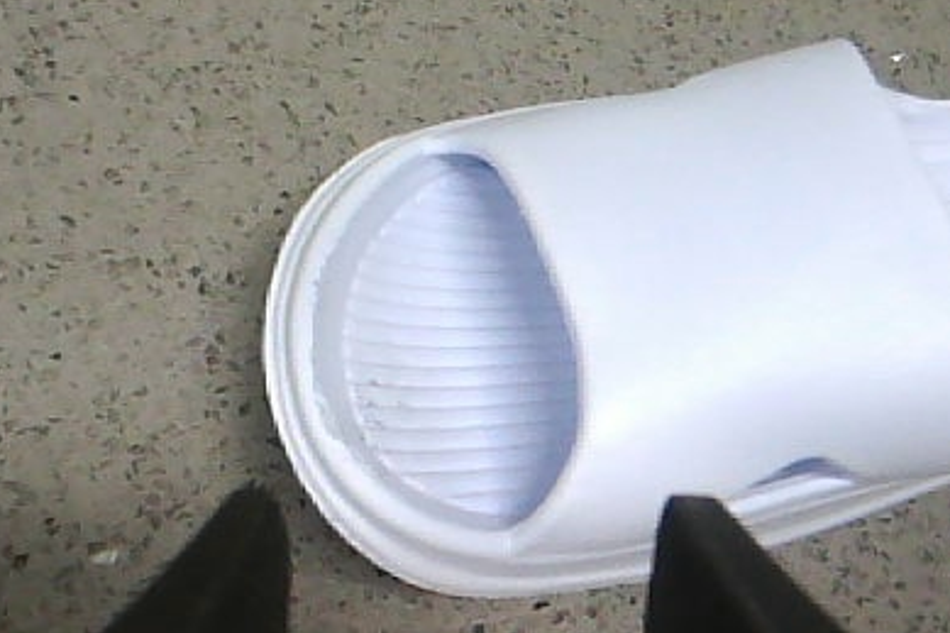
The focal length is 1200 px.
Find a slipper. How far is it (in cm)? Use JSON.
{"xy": [790, 289], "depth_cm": 21.5}
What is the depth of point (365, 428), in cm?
20.3
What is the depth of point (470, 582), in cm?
20.5
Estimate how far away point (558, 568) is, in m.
0.212
